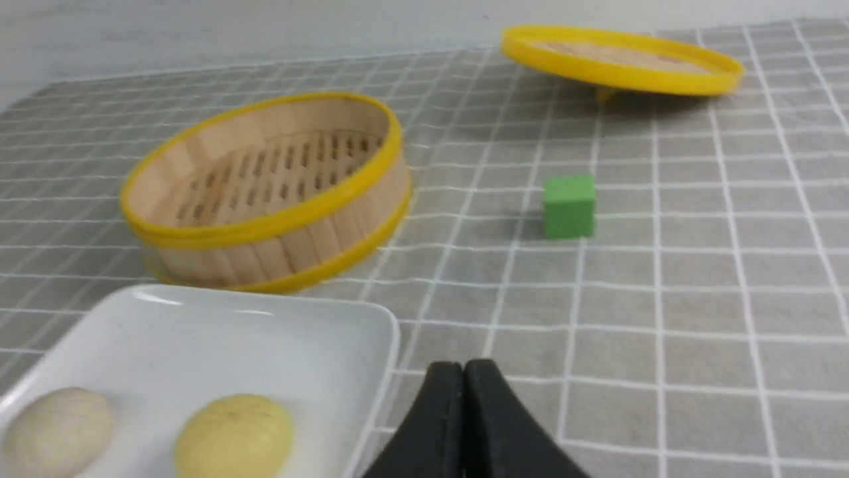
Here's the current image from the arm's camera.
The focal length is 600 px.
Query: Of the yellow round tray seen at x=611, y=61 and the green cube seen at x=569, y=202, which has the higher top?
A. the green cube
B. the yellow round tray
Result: B
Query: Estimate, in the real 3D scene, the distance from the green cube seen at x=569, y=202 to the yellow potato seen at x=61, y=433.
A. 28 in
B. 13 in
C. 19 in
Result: B
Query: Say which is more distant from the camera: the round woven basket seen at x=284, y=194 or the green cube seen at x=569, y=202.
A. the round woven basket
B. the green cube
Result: A
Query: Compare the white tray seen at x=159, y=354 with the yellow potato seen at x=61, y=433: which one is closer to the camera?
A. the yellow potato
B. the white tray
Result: A
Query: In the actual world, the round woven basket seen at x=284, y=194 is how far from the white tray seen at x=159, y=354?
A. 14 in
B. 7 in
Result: B
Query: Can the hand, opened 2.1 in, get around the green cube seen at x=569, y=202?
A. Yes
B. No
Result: A
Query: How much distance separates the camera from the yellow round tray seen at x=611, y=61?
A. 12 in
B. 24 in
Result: B
